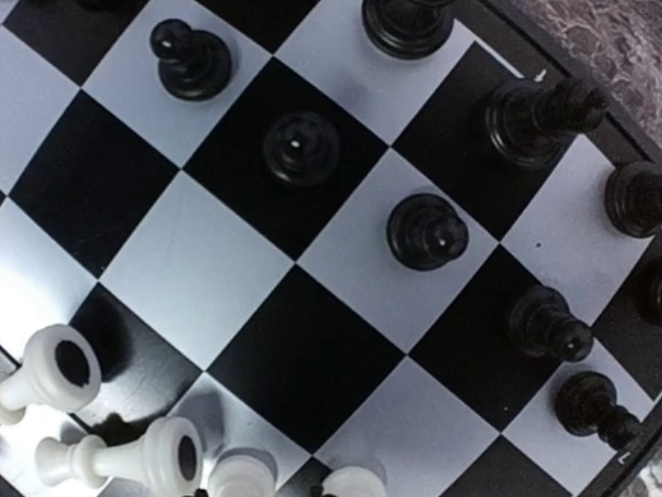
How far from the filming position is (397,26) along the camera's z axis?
9.6 centimetres

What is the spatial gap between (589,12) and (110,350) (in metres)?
0.15

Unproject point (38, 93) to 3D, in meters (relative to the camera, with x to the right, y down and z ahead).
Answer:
(-0.067, -0.037, 0.105)

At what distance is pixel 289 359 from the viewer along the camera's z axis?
0.11 m

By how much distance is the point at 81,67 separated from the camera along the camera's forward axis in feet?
0.34

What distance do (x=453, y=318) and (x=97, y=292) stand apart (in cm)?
7.9

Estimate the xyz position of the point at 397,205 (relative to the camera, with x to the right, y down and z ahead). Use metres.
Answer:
(0.014, -0.009, 0.106)

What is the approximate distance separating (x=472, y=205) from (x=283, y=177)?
0.135 feet

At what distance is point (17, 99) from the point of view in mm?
105

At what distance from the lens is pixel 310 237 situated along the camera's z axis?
0.358ft

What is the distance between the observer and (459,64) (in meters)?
0.11

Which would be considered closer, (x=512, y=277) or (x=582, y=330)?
(x=582, y=330)

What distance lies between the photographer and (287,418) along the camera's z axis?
0.11m

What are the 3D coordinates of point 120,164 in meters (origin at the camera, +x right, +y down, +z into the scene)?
(-0.046, -0.019, 0.107)

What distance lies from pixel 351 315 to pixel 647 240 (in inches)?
2.95

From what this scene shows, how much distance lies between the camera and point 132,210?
0.11 metres

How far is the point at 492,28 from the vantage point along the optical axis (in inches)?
4.21

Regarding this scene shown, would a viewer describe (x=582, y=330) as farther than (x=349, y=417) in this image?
No

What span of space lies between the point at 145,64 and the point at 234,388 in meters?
0.07

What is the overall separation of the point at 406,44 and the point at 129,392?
0.10 m
